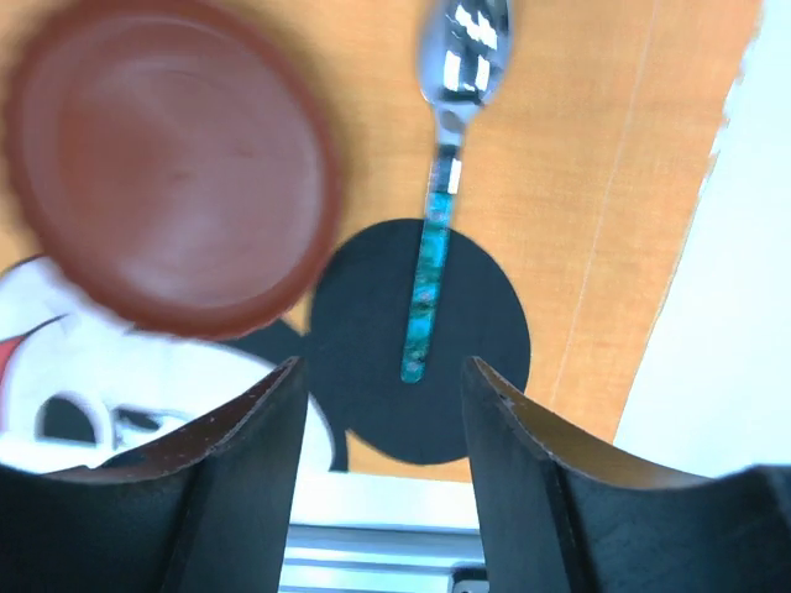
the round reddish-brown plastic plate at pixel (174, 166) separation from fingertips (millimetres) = 178
